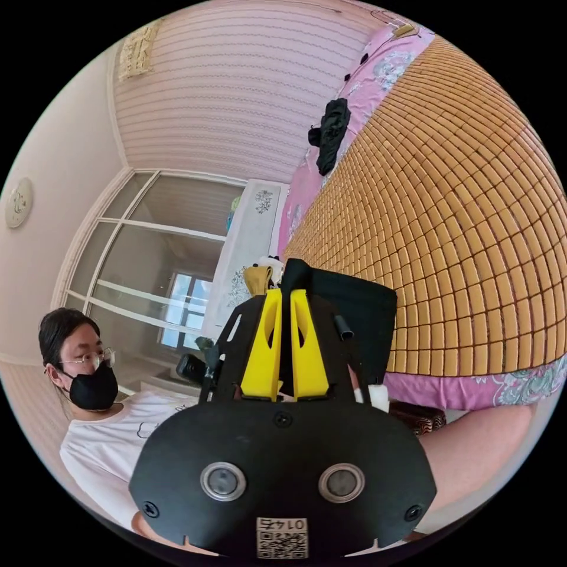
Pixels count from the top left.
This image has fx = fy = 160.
Does the spot at [159, 336] sit beyond the 60 centimeters mark from the camera? -> Yes.
Measure the spot at [257, 289] to the spot at [159, 336], straight line. I need it in centimeters. No need to be exact. -> 114 centimeters.
What's the camera's distance to the spot at [179, 225] in centimeters? No need to be exact. -> 150 centimeters.
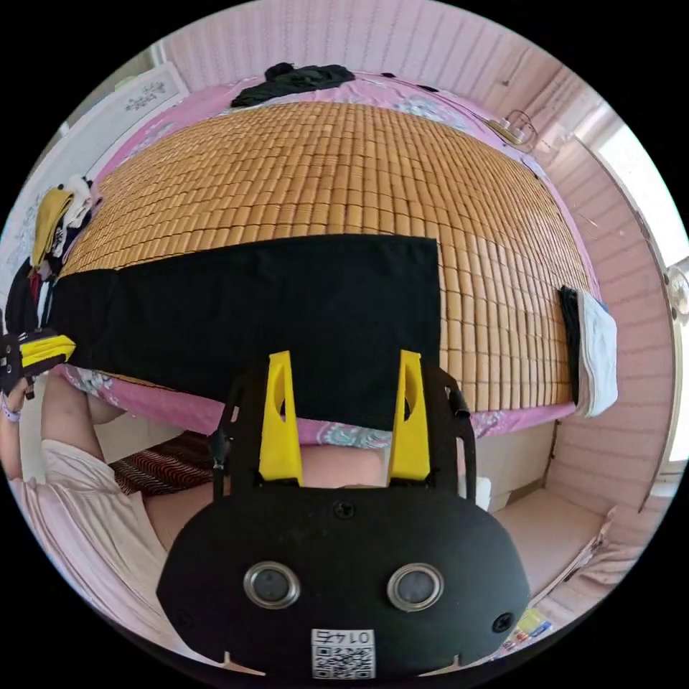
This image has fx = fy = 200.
Does the spot at [234, 197] sit beyond the 60 centimeters mark from the camera? -> No.
Measure the spot at [331, 452] to the spot at [512, 367], straight line. I need it in centimeters. No need to be exact. -> 28 centimeters.
What's the camera's distance to the spot at [174, 283] in centimeters? No need to be exact. -> 21 centimeters.
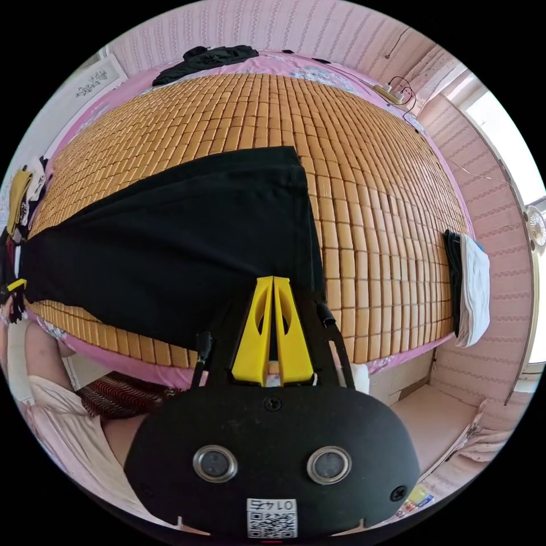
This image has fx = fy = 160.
Does the spot at [331, 188] sit beyond the 30 centimeters mark from the camera? -> No.
Measure the spot at [329, 176] to the spot at [247, 165], straight line. I need it in centimeters. No need to be exact. -> 12 centimeters.
What's the camera's distance to the spot at [372, 322] in centimeters? No need to be exact. -> 19 centimeters.
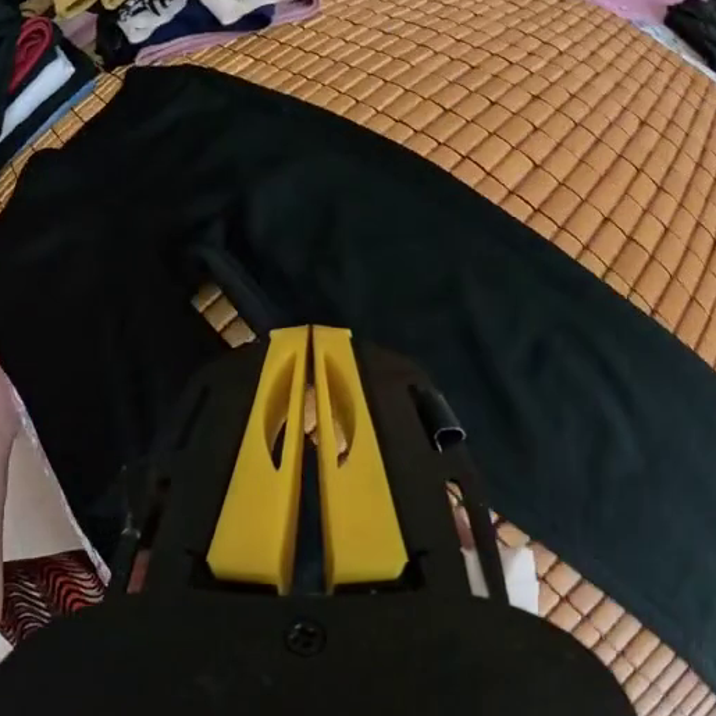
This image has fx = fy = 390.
Does the spot at [170, 349] sit beyond the 45 centimeters mark from the camera? -> No.
Measure the spot at [46, 263] to the spot at [170, 182], straight line. I need it in centimeters. No need to be exact. -> 14 centimeters.
What's the camera's distance to the spot at [20, 241] in centimeters? No need to be exact. -> 29 centimeters.
